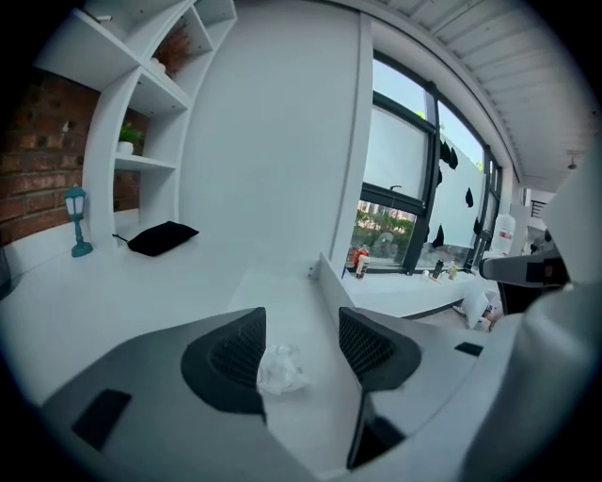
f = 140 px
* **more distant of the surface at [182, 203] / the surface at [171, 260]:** the surface at [182, 203]
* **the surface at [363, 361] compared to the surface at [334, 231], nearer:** the surface at [363, 361]
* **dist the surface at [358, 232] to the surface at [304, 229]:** 0.634 m
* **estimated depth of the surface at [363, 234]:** 1.149 m
